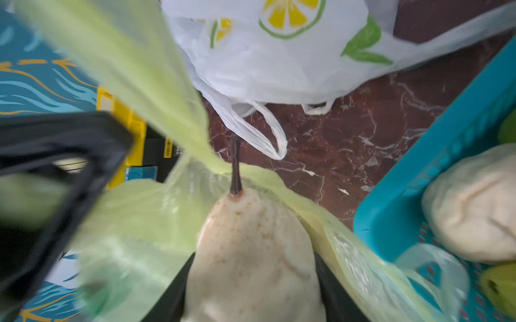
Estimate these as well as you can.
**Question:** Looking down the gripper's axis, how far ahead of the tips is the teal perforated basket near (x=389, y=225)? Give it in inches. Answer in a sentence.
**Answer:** Only counting the approach direction, the teal perforated basket is forward of the fingertip plane by 2.0 in.

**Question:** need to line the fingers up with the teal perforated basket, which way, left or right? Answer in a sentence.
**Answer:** To grasp the teal perforated basket, the jaws have to slide right.

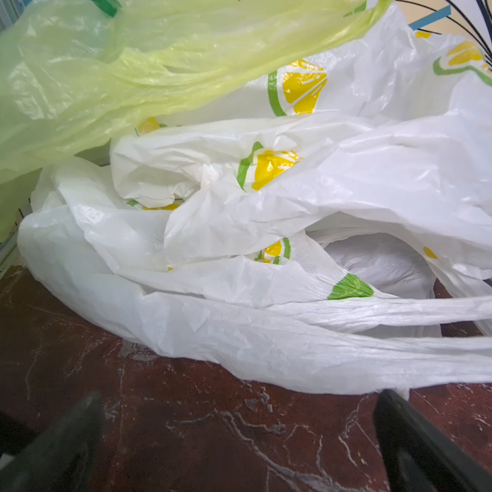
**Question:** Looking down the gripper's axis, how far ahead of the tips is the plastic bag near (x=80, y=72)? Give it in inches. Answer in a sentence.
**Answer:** Only counting the approach direction, the plastic bag near (x=80, y=72) is forward of the fingertip plane by 4.6 in.

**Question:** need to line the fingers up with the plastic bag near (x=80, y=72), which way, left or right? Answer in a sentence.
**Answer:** To grasp the plastic bag near (x=80, y=72), the jaws have to slide left.

